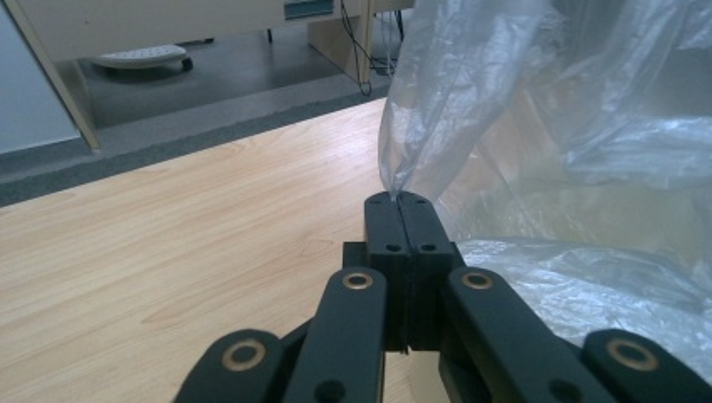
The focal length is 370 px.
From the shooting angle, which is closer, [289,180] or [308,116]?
[289,180]

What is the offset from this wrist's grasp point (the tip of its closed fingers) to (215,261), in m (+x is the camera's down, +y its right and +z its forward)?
(0.042, -0.128, 0.190)

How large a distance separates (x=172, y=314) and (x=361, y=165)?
0.23 metres

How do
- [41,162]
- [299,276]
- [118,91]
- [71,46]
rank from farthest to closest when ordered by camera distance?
[118,91], [41,162], [71,46], [299,276]

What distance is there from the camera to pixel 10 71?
3.441ft

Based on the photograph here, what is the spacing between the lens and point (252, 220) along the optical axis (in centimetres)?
33.7

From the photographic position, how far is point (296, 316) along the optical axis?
273 millimetres

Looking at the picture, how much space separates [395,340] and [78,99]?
1.60 metres

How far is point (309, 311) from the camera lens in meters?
0.28

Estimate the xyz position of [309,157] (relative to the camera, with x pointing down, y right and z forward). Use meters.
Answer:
(-0.050, -0.053, 0.410)

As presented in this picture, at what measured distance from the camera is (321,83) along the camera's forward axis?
5.740ft

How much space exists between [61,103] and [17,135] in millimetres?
167

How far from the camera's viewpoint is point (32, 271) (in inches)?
11.27

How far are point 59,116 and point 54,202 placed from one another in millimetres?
1128

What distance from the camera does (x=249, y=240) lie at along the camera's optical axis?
1.054 ft

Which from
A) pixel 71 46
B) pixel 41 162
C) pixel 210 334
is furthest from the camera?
pixel 41 162

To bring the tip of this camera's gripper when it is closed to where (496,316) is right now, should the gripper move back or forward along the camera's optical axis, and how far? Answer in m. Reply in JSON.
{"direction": "back", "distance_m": 0.052}

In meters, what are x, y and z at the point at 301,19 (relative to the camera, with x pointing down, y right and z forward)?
(-0.720, -0.221, 1.434)

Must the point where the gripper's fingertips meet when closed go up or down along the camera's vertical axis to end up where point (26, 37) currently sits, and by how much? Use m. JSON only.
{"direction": "up", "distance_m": 0.470}

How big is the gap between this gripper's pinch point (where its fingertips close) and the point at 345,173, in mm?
283

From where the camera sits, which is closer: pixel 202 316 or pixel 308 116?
pixel 202 316

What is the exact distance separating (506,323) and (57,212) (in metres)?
0.40

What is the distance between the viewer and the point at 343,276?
0.07 m

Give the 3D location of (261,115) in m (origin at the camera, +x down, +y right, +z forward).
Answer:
(-0.361, -0.402, 1.523)

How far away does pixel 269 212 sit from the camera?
0.35 meters

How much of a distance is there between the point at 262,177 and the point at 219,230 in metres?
0.08

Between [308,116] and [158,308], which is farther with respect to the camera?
[308,116]
